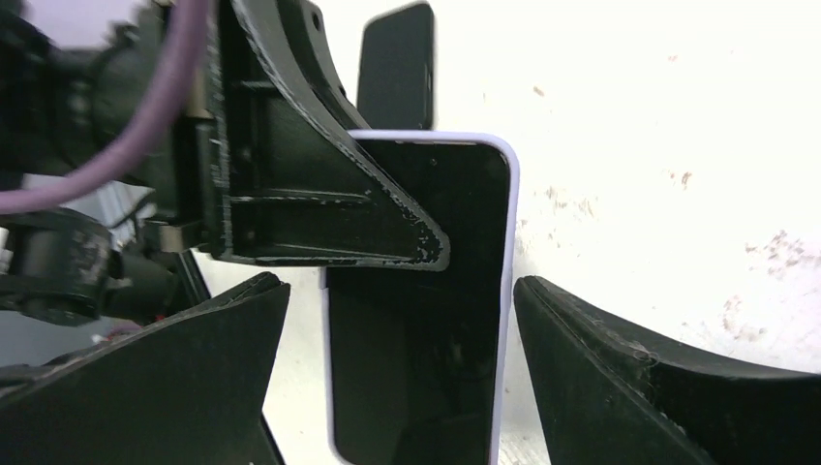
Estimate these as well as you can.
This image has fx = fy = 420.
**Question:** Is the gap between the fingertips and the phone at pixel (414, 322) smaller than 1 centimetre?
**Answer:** no

